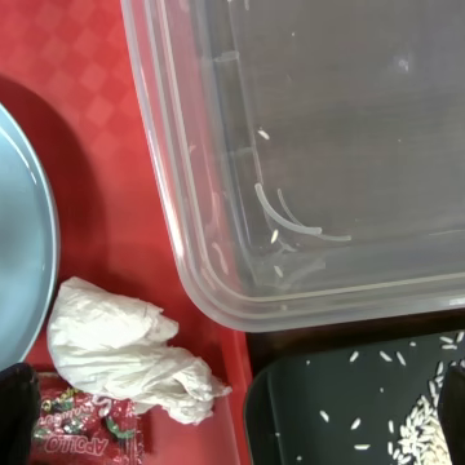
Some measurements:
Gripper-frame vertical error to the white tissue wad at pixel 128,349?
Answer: The up/down move of the end effector in its own frame that lines it up with the white tissue wad at pixel 128,349 is 5.4 cm down.
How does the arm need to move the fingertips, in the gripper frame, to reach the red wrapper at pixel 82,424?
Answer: Looks like 7.8 cm to the left, 10.2 cm down and 7.6 cm forward.
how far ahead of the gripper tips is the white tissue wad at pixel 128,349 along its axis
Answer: The white tissue wad at pixel 128,349: 7.5 cm.
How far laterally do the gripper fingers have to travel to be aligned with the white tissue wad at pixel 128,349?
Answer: Probably 4.9 cm to the left.
